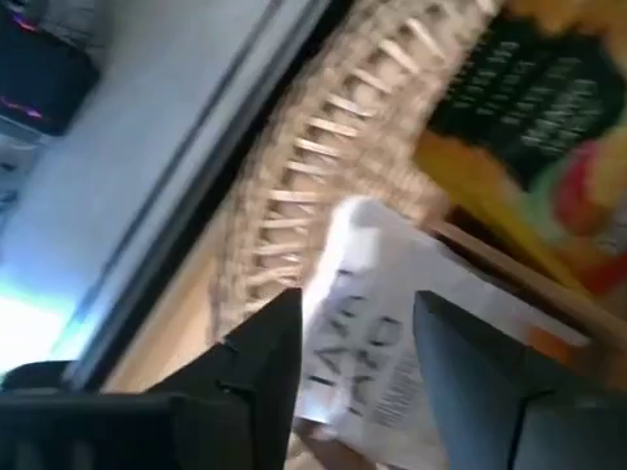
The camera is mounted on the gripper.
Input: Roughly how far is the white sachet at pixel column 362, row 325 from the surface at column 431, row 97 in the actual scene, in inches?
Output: Approximately 5.5 in
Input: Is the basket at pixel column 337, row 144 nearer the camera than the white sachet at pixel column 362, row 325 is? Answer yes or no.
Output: No
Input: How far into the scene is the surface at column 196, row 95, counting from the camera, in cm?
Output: Approximately 190.9 cm
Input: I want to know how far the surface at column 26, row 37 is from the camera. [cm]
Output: Approximately 219.1 cm
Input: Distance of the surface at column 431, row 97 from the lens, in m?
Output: Approximately 0.215 m
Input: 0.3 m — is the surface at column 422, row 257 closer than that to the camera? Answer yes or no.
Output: Yes
